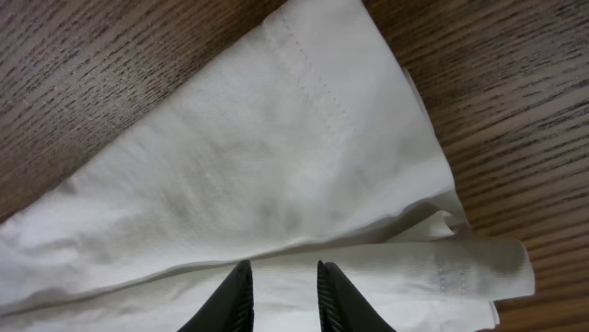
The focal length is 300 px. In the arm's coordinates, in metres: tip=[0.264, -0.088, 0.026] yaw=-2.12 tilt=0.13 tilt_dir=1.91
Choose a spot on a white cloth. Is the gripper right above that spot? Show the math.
White cloth: pixel (282, 161)
Spot straight below the gripper: (298, 213)
Offset right in the picture: about -0.006 m
Offset up in the picture: about 0.023 m
Picture right, in the arm's axes = (cos(yaw), sin(yaw)) = (cos(-2.12), sin(-2.12)) = (-0.522, -0.853)
Picture up, in the arm's axes = (-sin(yaw), cos(yaw)) = (0.853, -0.522)
Move = offset right * picture right + offset up * picture up = -0.006 * (-0.522, -0.853) + 0.023 * (0.853, -0.522) = (0.023, -0.007) m
Target = tip + move = (0.264, -0.088) + (0.023, -0.007) = (0.287, -0.095) m
Length of the move = sqrt(0.023^2 + (-0.007)^2) = 0.024 m
Lined up (within 0.02 m)? 0.024 >= 0.02, so no
